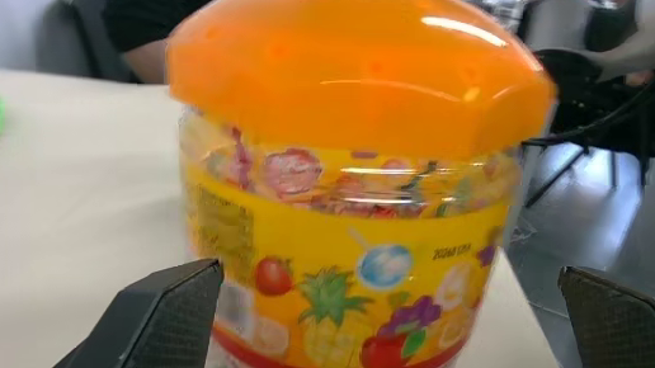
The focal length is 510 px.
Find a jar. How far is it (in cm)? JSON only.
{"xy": [362, 107], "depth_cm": 13.0}
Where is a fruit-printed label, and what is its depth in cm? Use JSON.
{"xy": [337, 300], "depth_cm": 15.9}
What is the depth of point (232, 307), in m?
0.173
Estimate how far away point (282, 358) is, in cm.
17.6
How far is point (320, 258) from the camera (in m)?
0.150
